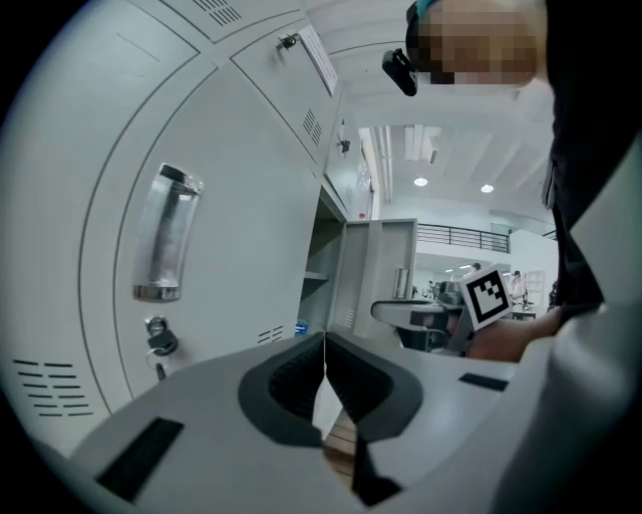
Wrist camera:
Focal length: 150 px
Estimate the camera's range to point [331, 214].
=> ~53.2 cm
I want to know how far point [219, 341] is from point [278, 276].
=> ~12.8 cm
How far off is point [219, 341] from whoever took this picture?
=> ~14.4 cm
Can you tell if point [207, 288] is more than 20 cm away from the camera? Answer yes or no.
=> No
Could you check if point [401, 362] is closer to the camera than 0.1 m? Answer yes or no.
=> Yes
